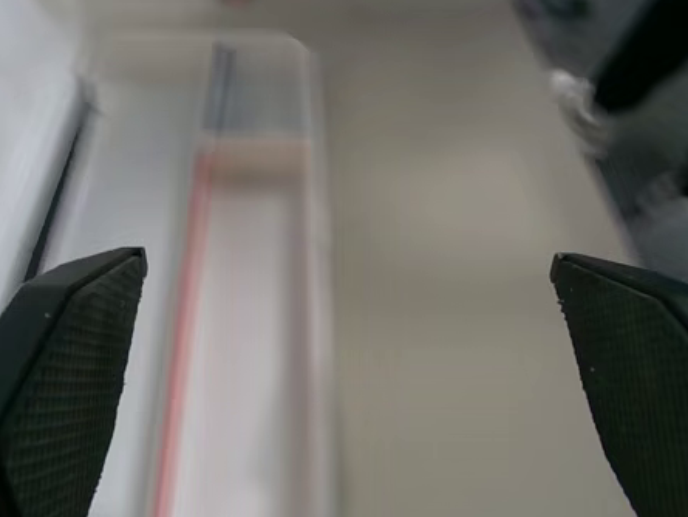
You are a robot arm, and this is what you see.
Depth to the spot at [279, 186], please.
21.0 centimeters
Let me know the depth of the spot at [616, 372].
8.5 centimeters
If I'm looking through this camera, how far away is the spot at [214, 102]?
23.0 centimeters
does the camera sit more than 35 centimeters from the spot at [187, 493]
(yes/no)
No
